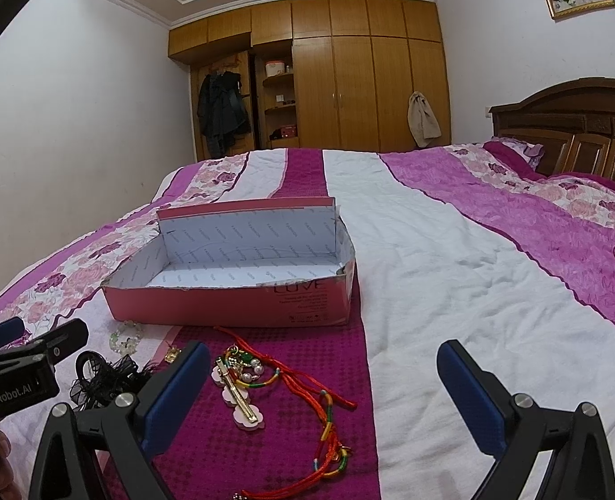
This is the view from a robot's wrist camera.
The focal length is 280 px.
### Between the surface at <415, 439> and the surface at <182, 214>, what's closest to the camera?
Options: the surface at <415, 439> | the surface at <182, 214>
the surface at <415, 439>

### I need to know which of the surface at <340, 146> and the surface at <190, 241> is farther from the camera.
Options: the surface at <340, 146> | the surface at <190, 241>
the surface at <340, 146>

### Depth of the surface at <302, 54> from the viewer?
Options: 146.1 inches | 88.3 inches
88.3 inches

### i need the depth for the surface at <465, 69>
Options: 44.9 inches | 186.1 inches | 72.2 inches | 115.9 inches
72.2 inches

### What's the camera depth reading for the surface at <233, 199>?
Options: 137.5 inches | 68.1 inches | 33.7 inches
33.7 inches

### Find the real distance, not the image one, between the surface at <302, 54> and the surface at <233, 199>.
Options: 89.4 inches | 143.7 inches | 231.2 inches
89.4 inches

